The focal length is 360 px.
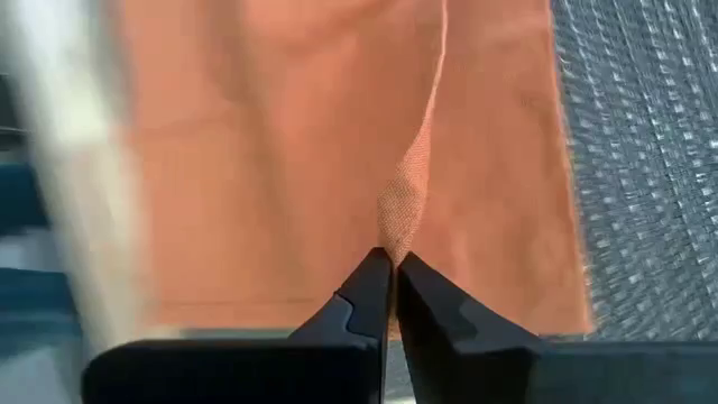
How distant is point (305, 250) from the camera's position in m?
0.198

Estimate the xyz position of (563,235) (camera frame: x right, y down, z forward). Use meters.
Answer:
(0.089, 0.014, 0.156)

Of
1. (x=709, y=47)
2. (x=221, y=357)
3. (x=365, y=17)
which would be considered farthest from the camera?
(x=365, y=17)

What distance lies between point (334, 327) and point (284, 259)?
0.475 ft

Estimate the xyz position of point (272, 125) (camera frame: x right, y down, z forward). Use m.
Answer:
(-0.048, -0.043, 0.201)

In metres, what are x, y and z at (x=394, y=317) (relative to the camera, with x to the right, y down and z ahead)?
(0.009, 0.029, 0.093)

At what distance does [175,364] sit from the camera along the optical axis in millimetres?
34

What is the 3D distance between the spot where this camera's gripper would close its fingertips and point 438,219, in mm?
70

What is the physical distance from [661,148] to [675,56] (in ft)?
0.116

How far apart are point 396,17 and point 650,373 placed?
0.592 feet

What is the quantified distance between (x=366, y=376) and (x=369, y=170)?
0.504 ft

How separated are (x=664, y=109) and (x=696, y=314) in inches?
3.18

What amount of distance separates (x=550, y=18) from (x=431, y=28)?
0.167ft

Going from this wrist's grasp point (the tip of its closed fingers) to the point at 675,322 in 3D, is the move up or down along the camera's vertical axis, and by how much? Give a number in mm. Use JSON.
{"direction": "down", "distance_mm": 29}

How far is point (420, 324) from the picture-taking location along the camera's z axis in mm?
74

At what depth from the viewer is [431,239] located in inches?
6.84

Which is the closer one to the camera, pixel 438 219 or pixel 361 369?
pixel 361 369

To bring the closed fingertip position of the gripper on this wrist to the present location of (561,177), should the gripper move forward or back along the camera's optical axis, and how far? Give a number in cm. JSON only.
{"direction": "forward", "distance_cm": 4.6}

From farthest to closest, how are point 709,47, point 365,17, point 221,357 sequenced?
point 365,17 → point 709,47 → point 221,357

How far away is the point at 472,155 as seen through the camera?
168 millimetres

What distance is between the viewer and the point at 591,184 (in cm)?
15.0

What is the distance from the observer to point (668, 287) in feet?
0.467

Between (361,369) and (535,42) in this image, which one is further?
(535,42)

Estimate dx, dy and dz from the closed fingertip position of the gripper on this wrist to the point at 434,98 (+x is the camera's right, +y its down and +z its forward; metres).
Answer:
(0.026, -0.068, 0.062)

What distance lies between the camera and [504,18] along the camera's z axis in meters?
0.160

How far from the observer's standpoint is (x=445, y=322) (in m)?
0.063
